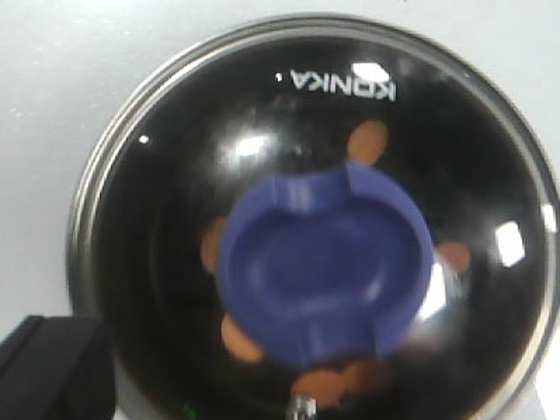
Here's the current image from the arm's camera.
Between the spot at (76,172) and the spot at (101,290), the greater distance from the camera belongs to the spot at (76,172).
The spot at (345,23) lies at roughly 0.249 meters from the camera.
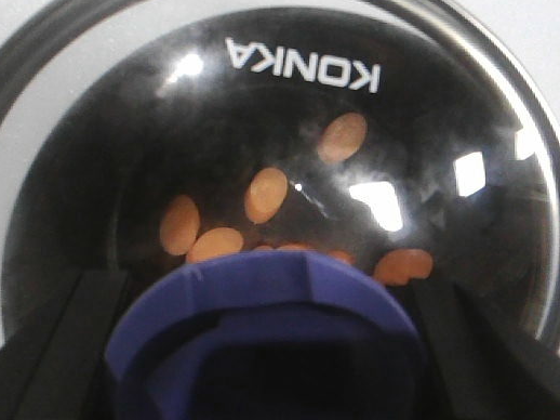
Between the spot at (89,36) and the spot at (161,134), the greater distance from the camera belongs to the spot at (161,134).
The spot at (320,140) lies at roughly 0.200 meters from the camera.
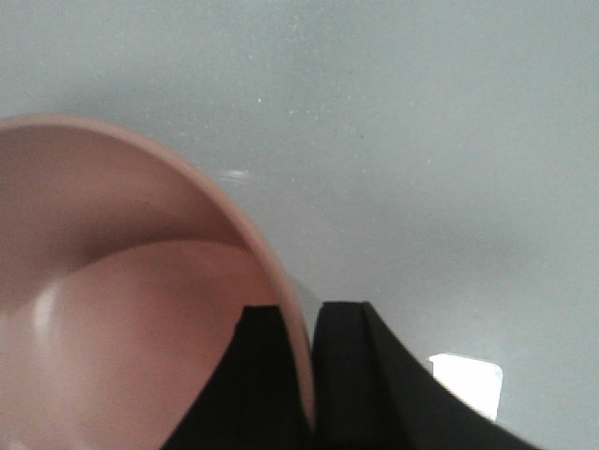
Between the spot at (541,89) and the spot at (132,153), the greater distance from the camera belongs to the spot at (541,89).
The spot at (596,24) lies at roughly 0.165 meters from the camera.
